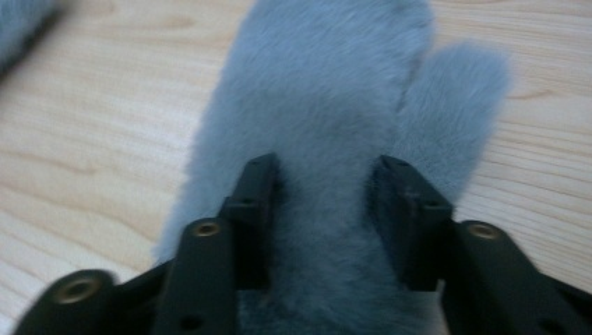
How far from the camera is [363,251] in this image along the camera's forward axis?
8.7 centimetres

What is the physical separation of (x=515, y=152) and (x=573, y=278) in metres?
0.051

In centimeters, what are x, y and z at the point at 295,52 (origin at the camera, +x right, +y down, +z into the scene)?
(0.0, -4.8, 12.6)

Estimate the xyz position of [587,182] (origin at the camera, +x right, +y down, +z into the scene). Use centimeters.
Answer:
(11.8, 0.6, 12.2)

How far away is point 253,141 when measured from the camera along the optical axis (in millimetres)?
106

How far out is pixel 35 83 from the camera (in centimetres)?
15.4

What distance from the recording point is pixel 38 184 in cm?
13.0

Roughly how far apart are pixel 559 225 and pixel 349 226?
8.8 cm

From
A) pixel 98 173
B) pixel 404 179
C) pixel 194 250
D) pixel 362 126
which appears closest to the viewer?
pixel 194 250

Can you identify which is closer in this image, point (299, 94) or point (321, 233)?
point (321, 233)

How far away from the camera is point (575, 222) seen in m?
0.115

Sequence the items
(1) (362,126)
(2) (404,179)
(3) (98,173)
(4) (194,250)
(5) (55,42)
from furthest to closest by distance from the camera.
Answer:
(5) (55,42) > (3) (98,173) > (1) (362,126) > (2) (404,179) > (4) (194,250)

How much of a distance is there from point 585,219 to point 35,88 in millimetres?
252

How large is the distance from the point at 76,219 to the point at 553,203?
0.630 ft

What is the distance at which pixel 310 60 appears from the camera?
0.401ft

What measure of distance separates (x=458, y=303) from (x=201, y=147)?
10.2 cm

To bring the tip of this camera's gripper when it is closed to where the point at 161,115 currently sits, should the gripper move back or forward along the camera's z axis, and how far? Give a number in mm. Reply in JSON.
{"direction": "forward", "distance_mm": 31}

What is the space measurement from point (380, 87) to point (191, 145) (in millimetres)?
84

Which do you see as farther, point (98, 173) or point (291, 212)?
point (98, 173)

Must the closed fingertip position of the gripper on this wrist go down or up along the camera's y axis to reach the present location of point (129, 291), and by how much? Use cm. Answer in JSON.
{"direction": "down", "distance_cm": 1.8}

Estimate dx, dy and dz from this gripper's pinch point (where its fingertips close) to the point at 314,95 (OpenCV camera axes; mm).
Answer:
(-2, -33, 1)

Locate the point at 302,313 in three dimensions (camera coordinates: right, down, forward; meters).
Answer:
(0.002, 0.038, 0.078)

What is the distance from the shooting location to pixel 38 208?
0.126 metres

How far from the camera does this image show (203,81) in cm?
15.0

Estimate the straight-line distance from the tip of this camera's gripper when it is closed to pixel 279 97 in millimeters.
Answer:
36

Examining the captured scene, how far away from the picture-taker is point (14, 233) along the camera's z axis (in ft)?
0.398

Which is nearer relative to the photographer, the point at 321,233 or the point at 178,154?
the point at 321,233
